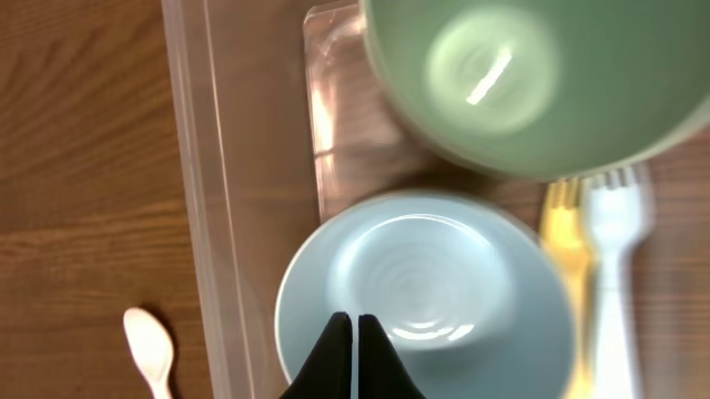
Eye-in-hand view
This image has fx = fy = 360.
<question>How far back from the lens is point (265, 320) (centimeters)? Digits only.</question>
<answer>23.1</answer>
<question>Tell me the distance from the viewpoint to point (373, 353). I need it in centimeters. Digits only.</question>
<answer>7.1</answer>
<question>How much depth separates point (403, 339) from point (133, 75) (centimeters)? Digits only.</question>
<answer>3.8</answer>
